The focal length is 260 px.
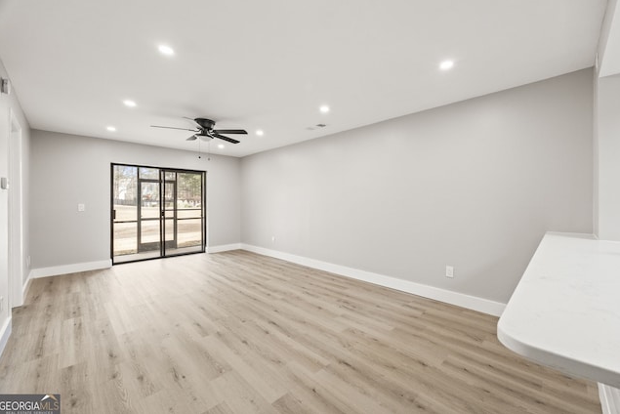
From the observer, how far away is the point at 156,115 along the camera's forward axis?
383cm

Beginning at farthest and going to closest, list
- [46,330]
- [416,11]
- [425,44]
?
[46,330]
[425,44]
[416,11]

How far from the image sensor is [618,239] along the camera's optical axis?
2.07 meters

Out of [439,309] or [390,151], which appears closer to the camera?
[439,309]

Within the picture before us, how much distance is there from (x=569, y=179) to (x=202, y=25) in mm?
3620

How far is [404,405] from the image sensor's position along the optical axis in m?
1.70

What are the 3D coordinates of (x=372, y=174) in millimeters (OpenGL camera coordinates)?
(1011, 529, -4220)

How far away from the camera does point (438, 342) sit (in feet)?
8.09

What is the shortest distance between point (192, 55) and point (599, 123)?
3.50 m

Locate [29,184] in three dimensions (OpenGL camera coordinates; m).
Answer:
(-4.77, 0.39, -4.46)

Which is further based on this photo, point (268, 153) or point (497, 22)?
point (268, 153)

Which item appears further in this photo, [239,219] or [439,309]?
[239,219]

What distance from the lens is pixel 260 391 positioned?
183 centimetres

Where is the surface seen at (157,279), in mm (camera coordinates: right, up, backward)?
(-2578, -1231, -4429)

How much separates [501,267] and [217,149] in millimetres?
5870

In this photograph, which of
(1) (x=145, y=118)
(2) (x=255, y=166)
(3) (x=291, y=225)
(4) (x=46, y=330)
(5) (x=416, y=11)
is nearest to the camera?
(5) (x=416, y=11)

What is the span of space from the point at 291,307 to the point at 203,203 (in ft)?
14.8

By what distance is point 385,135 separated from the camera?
4.07m

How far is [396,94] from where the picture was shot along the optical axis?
3109mm

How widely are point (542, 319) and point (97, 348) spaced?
10.4ft

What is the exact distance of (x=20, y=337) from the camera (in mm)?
2533

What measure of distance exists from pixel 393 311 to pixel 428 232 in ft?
3.90

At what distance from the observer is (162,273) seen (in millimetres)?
4777
